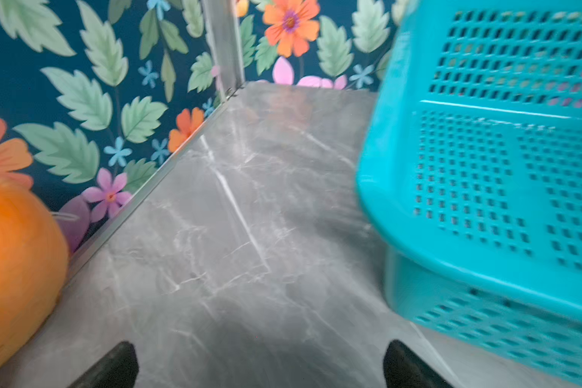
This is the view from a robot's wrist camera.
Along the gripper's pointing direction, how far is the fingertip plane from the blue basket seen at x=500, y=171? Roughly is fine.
17 centimeters
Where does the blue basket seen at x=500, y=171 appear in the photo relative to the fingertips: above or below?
Above
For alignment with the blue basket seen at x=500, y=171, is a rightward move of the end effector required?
Yes
